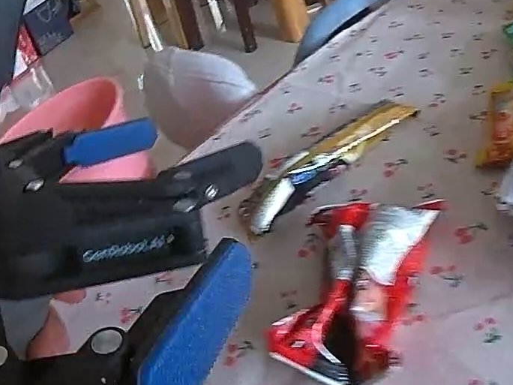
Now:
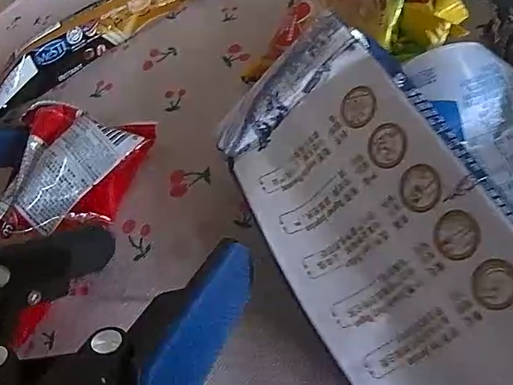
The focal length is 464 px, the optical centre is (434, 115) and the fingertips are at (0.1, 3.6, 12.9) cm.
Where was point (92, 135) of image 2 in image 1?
[403, 213]
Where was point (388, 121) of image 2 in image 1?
out of view
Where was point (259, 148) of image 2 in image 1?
out of view
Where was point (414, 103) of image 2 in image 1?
out of view
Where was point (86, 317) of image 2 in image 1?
[433, 332]
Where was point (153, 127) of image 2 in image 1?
[439, 203]
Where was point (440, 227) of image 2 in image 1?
out of view
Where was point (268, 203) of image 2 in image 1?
out of view
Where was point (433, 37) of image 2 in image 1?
out of view
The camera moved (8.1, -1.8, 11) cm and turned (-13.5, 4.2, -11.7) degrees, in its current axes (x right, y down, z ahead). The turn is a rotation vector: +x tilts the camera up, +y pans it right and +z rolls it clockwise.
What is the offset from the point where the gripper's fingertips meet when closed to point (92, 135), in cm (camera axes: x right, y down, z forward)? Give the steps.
Same point in image 1: (403, 213)
Lens distortion: too large to triangulate
Depth by eye ≈ 13.0 cm
Right of the camera ≈ -12.0 cm
Down from the camera ≈ 0.7 cm
From the fingertips = (right, down, depth) − fingertips = (-12.0, 0.7, 13.0) − (0.1, 3.6, 12.9) = (-12.1, -2.9, 0.1) cm
If I closed now, would that point be between the fingertips? no
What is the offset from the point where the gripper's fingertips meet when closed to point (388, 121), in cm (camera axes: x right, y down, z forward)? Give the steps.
Same point in image 1: out of view, so can't triangulate
Depth by eye ≈ 11.3 cm
Right of the camera = (x − centre x) × depth / focal length = (388 − 434) × 11.3 / 464 = -1.1 cm
Down from the camera = (y − centre y) × depth / focal length = (121 − 115) × 11.3 / 464 = 0.1 cm
From the fingertips = (right, down, depth) − fingertips = (-1.1, 0.1, 11.3) − (0.1, 3.6, 12.9) = (-1.2, -3.5, -1.6) cm
If I closed now, would that point be between the fingertips? no
